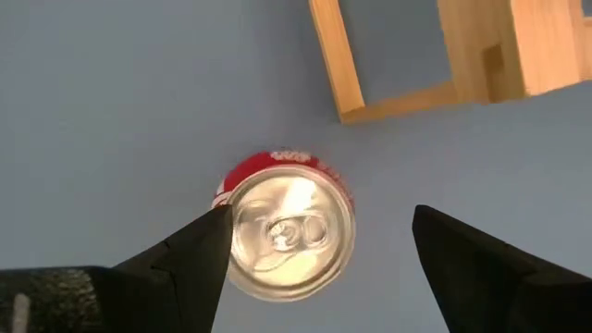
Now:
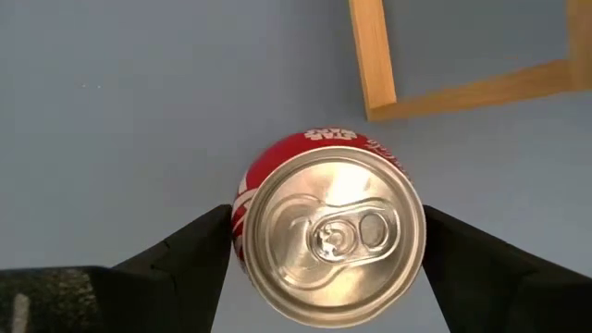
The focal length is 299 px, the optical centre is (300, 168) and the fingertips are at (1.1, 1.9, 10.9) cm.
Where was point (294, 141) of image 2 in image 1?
[261, 159]
